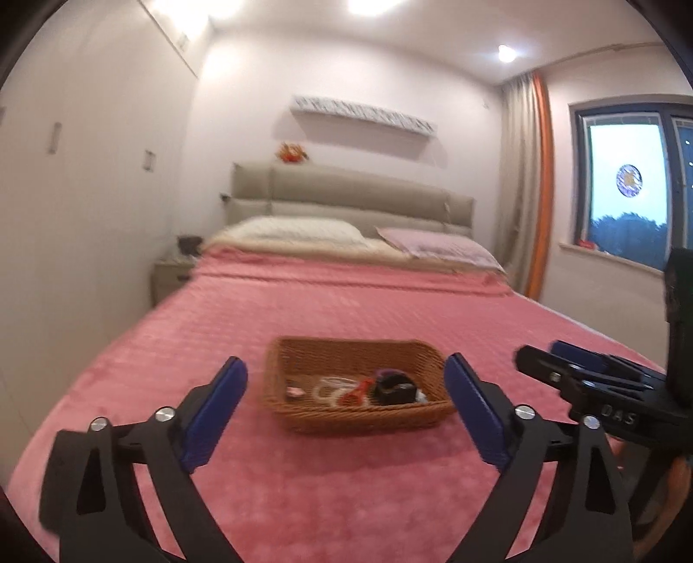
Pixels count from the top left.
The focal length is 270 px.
Compare the depth of pixel [124, 354] and the pink bedspread at [347, 303]; which is closer to the camera?
Pixel [124, 354]
what depth is pixel [309, 467] at
Roughly is fine. Spell it out.
Two hundred forty-four millimetres
Guess how far pixel [179, 389] is from the lens. Roughly is fine. Spell it out.
Three hundred twenty-one millimetres
Give me the range from the camera to pixel [322, 167]. Roughly is fine. Spell it out.
One thousand seven hundred thirty-nine millimetres
